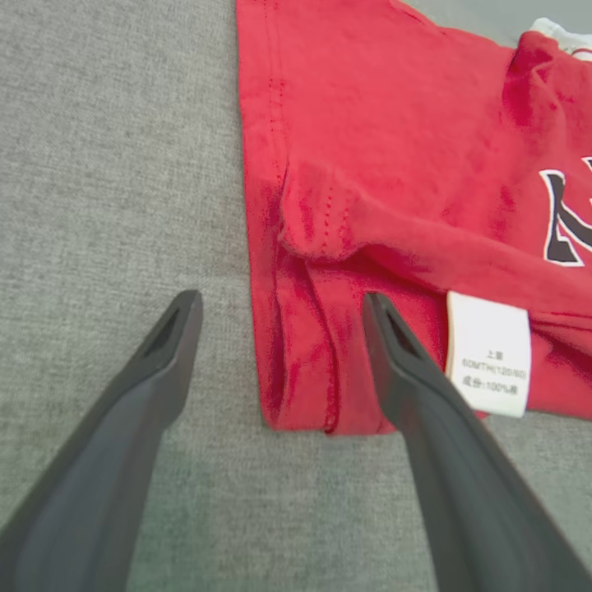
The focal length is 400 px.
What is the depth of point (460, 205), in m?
0.162
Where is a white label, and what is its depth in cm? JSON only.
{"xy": [487, 360], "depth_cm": 11.1}
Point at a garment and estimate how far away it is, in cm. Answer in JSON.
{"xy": [473, 167], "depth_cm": 17.4}
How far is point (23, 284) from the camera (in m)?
0.100
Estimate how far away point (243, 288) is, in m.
0.120
